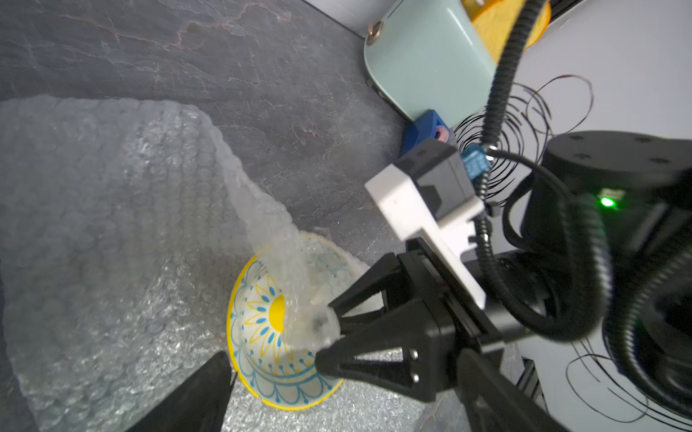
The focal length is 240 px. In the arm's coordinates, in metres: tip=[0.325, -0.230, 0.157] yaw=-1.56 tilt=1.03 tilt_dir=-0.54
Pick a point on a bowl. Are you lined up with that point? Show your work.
Bowl: at (261, 347)
Where the gripper would land if lowered vertically: (240, 335)
Gap right in the image ~ 0.019 m
Gap up in the image ~ -0.009 m
Image right, in the arm's axes = (cos(yaw), sin(yaw)) = (cos(-1.56), sin(-1.56)) = (0.011, -1.000)
Image up, in the arm's axes = (-sin(yaw), cos(yaw)) = (1.000, 0.011)
Move = gap right * image right + gap up * image up = 0.019 * (0.011, -1.000) + (-0.009) * (1.000, 0.011) = (-0.009, -0.019) m
Goal = tip + move = (0.325, -0.230) + (-0.009, -0.019) = (0.316, -0.249) m
Distance to move = sqrt((-0.009)**2 + (-0.019)**2) = 0.021 m
Lined up (within 0.02 m)? 0.021 >= 0.02, so no
